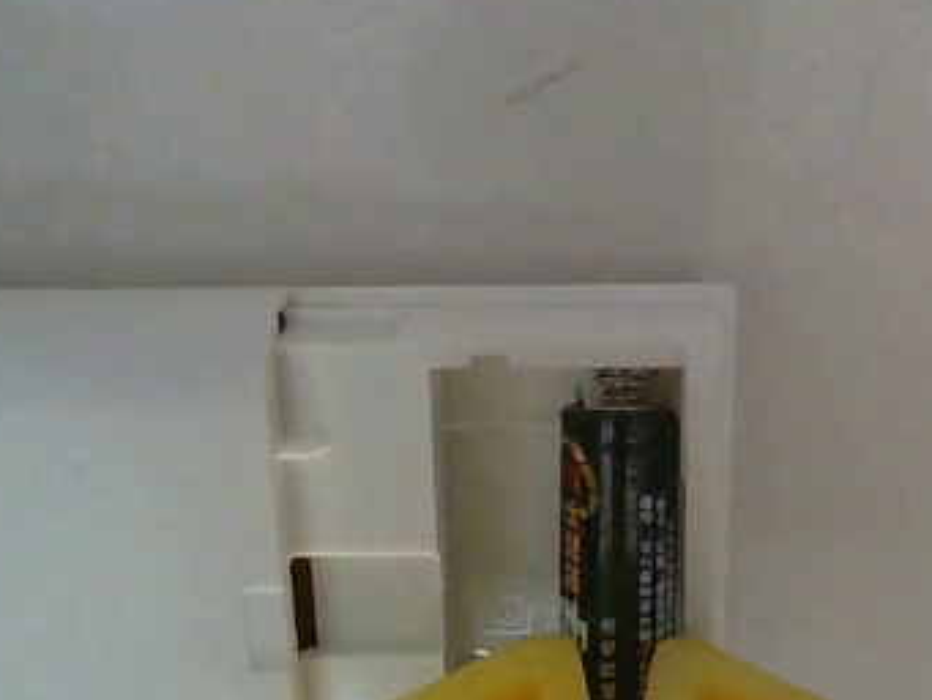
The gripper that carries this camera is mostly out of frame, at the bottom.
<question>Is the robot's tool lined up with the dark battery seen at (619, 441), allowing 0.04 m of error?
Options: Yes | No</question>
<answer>Yes</answer>
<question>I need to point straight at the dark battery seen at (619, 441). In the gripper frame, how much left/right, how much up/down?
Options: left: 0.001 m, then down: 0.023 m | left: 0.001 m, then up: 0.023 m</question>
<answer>left: 0.001 m, then up: 0.023 m</answer>
